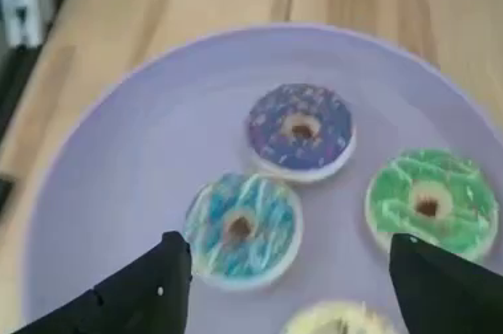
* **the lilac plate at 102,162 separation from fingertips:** 0.111 meters
